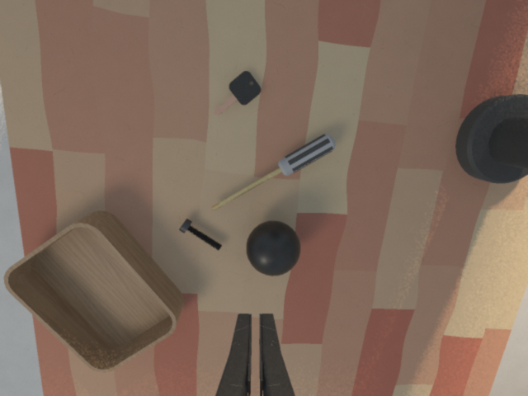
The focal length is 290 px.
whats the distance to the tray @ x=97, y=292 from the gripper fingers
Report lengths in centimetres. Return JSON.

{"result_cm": 27.3}

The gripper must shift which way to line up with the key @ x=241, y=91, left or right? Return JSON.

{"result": "left"}

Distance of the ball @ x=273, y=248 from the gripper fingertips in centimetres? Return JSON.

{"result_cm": 13.6}

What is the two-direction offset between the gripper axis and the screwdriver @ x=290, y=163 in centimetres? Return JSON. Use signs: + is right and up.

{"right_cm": 3.5, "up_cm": 5.2}

